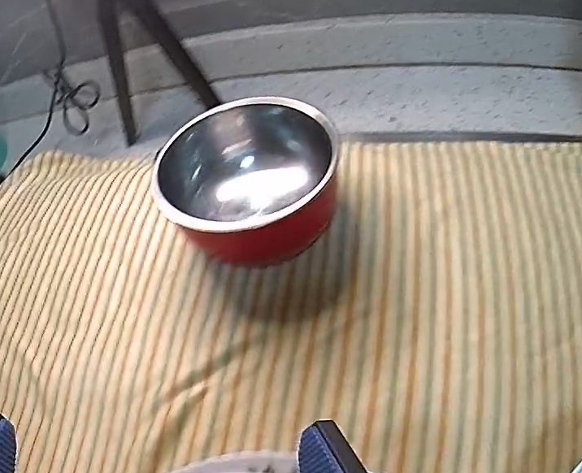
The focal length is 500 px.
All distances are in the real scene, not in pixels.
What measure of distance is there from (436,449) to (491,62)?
1.135 ft

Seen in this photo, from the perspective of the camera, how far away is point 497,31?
1.298 feet

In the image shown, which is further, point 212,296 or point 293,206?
point 212,296

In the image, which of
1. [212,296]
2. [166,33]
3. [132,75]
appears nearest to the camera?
[212,296]

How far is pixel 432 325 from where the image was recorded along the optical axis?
0.843ft

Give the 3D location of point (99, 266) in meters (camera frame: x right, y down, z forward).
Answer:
(-0.129, 0.020, 0.324)

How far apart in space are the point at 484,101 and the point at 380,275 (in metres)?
0.217

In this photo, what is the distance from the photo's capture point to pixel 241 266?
0.295m

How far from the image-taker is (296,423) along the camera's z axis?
0.786 ft

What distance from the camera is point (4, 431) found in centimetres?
9.1

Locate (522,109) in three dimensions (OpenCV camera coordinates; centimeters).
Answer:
(20.2, -10.9, 38.7)

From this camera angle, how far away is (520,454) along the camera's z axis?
0.685ft

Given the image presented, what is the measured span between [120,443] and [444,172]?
257 millimetres

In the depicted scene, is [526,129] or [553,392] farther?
[526,129]

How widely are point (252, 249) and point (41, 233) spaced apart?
19.1 centimetres

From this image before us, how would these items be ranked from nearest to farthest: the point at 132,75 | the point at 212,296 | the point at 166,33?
the point at 212,296 < the point at 166,33 < the point at 132,75

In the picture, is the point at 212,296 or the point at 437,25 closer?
the point at 212,296

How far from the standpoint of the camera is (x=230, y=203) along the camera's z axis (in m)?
0.309

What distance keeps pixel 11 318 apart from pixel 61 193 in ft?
0.391

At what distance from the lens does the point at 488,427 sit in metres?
0.219

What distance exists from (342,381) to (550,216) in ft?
0.542

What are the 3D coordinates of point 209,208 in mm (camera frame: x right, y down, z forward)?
(-49, -17, 304)

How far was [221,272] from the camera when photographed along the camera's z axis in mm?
300
